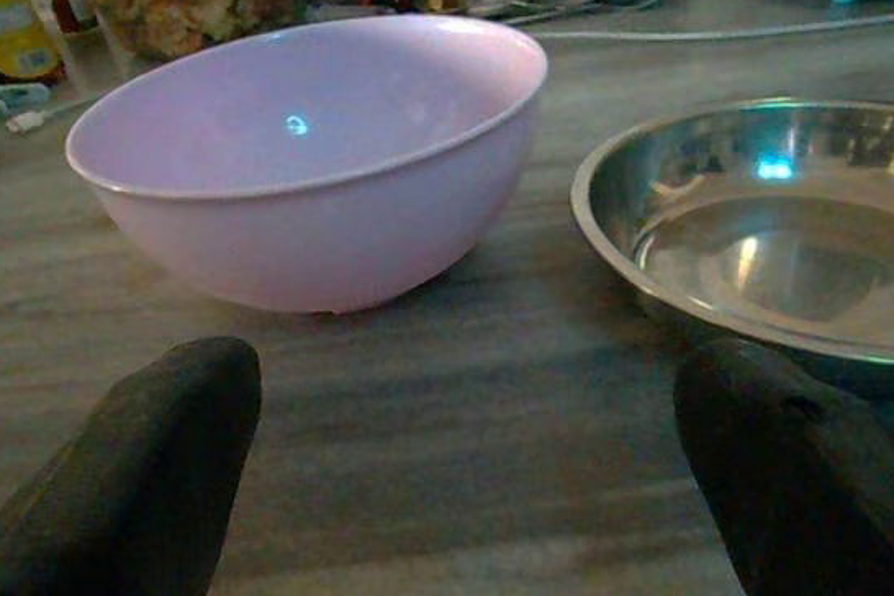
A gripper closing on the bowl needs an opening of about 11.6 centimetres.
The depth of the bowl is 25.7 centimetres.
